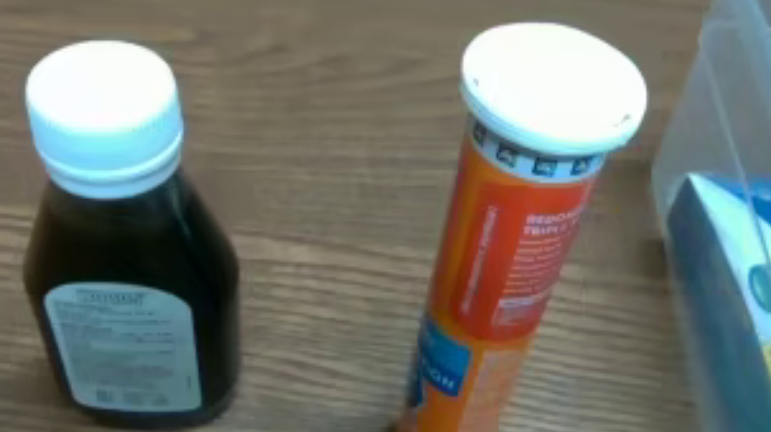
> Scrolling through this picture from its upper end, which of the white cap at pixel 103,95 or the brown bottle at pixel 131,260 do you come across first?
the white cap
> For someone behind the camera facing the same way, is the white cap at pixel 103,95 on their right-hand side?
no
> If the photo were a map with north at the top, would the brown bottle at pixel 131,260 be south of the white cap at pixel 103,95?
yes
> Which way should a virtual pan shift the view, left or right, so that the container at pixel 555,95 drifts toward the centre?
right
> Which way must the camera pan, left or right, for the container at pixel 555,95 to leave the frame without ever passing the middle?
left
